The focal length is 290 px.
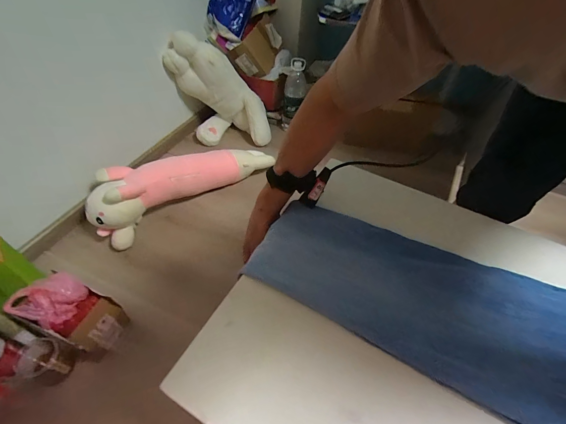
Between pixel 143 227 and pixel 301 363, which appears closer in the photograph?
pixel 301 363

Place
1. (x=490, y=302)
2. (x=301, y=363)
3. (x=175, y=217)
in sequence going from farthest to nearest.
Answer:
(x=175, y=217) → (x=490, y=302) → (x=301, y=363)

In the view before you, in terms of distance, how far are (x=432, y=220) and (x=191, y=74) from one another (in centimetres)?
108.4

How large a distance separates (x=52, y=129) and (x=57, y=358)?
89.8cm

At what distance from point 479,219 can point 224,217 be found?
0.787 metres

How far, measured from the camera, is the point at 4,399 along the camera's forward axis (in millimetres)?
614

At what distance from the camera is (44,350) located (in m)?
0.670

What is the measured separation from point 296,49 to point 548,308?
1671 mm

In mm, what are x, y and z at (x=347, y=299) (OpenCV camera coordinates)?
(89, 122, 400)

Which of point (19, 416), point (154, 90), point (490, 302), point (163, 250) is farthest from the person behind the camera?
point (154, 90)

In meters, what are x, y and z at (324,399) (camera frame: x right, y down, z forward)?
(0.048, 0.216, 0.333)

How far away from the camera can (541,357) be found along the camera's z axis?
1.146 ft

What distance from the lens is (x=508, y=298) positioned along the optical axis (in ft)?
1.321

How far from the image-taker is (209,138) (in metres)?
1.361

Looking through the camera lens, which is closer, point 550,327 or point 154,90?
point 550,327

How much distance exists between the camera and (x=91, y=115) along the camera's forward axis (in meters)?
1.210

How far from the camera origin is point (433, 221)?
0.551 metres

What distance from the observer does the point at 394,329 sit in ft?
1.251

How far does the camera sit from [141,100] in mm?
1250

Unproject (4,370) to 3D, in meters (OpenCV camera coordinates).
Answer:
(-0.594, 0.337, 0.616)

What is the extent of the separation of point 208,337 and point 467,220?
0.492 metres

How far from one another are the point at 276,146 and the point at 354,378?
1.204m
